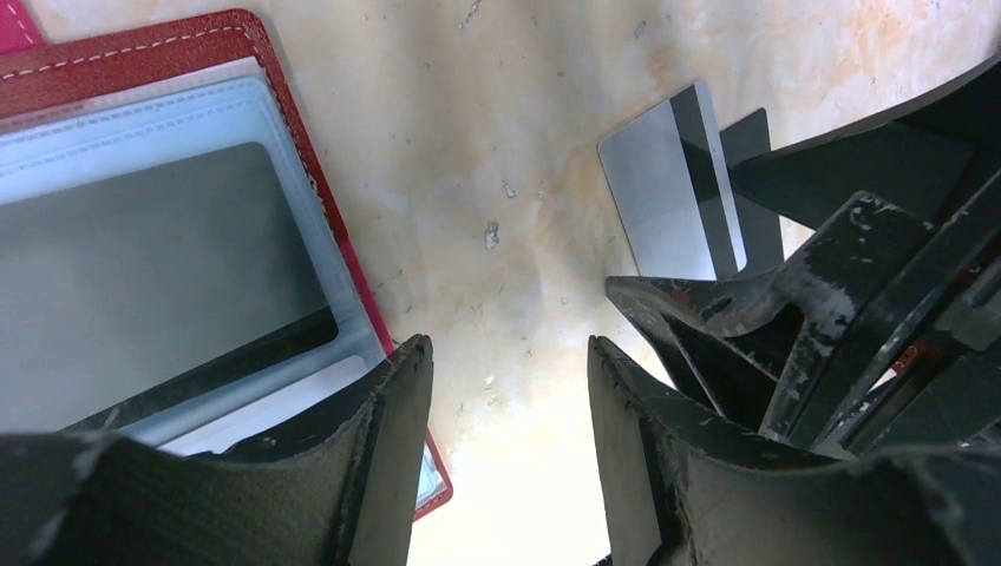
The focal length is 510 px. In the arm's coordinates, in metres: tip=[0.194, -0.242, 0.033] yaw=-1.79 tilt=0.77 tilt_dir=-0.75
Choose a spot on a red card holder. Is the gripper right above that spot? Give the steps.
Red card holder: at (57, 76)
Going straight down, the gripper lands at: (476, 326)
Offset right in the picture ≈ -0.099 m
Offset up in the picture ≈ 0.070 m
Picture right, in the arm's axes = (cos(yaw), sin(yaw)) = (cos(-1.79), sin(-1.79)) = (-0.217, -0.976)
Picture up, in the arm's axes = (-sin(yaw), cos(yaw)) = (0.976, -0.217)
Move = offset right × picture right + offset up × picture up = -0.099 × (-0.217, -0.976) + 0.070 × (0.976, -0.217) = (0.090, 0.081) m
Target = tip + move = (0.194, -0.242) + (0.090, 0.081) = (0.284, -0.161) m
Distance to move = √(0.090² + 0.081²) = 0.121 m
Lined up (within 0.02 m)? 0.121 ≥ 0.02, so no
